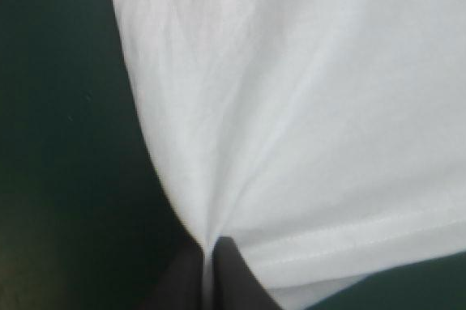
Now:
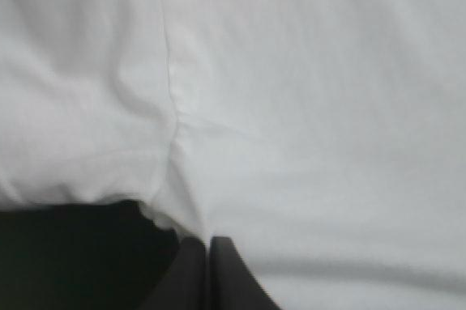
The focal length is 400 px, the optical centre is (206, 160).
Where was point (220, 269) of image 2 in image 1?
on the gripper
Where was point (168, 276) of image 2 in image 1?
on the gripper
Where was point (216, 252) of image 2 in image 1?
on the gripper
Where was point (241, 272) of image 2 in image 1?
on the gripper
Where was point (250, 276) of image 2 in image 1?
on the gripper
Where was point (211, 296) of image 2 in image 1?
on the gripper
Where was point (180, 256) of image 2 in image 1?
on the gripper
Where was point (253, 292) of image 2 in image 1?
on the gripper
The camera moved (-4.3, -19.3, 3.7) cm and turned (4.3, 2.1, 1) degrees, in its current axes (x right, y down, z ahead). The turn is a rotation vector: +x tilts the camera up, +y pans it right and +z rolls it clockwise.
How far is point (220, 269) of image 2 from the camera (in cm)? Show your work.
Match in image 1: it moves with the camera, so can't triangulate
Depth ~ 9.4 cm
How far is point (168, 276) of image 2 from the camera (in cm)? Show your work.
Match in image 1: it moves with the camera, so can't triangulate
Depth ~ 9.2 cm
